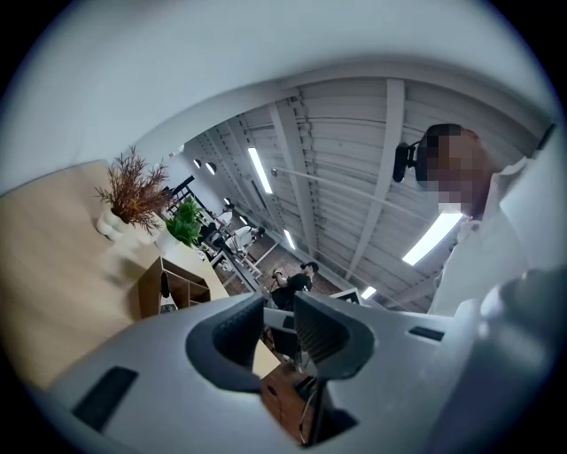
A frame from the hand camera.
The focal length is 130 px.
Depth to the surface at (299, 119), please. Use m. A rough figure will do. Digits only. 1.8
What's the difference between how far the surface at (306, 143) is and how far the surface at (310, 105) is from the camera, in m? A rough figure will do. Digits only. 0.6
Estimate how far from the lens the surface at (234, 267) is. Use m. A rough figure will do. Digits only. 1.9
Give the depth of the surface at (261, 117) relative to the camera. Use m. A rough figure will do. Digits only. 2.3
